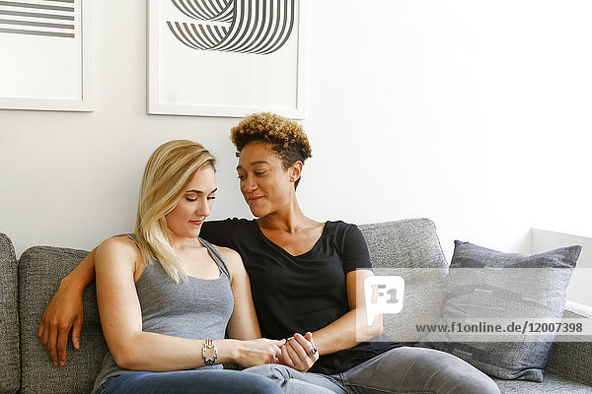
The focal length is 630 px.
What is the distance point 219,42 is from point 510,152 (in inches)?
55.8

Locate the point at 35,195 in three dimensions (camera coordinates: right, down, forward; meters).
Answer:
(-0.89, -0.01, 2.16)

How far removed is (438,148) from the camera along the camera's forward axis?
9.04ft

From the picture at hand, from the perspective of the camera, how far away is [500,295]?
2.21 metres

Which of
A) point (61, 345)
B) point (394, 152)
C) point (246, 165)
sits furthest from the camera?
point (394, 152)

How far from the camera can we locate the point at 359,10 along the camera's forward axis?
8.41 feet

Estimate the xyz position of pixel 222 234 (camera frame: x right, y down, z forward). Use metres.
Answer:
(-0.25, 0.13, 2.16)

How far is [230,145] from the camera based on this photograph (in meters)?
2.41

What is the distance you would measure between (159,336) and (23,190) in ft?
2.63

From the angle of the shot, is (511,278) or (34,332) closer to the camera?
(34,332)

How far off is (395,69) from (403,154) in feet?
1.17

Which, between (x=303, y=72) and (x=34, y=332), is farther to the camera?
(x=303, y=72)

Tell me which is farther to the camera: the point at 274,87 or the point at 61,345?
the point at 274,87

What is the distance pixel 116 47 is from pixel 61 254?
75 centimetres

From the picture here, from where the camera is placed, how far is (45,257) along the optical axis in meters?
1.94

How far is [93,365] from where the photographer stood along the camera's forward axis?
6.07ft

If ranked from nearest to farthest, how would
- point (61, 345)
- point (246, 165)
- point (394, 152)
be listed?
point (61, 345) < point (246, 165) < point (394, 152)

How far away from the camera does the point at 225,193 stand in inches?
95.3

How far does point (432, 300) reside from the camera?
7.79 feet

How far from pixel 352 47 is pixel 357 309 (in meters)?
1.10

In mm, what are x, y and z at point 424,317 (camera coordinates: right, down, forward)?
(477, 447, 2350)

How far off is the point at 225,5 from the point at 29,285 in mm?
1192

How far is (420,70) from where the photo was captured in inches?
106
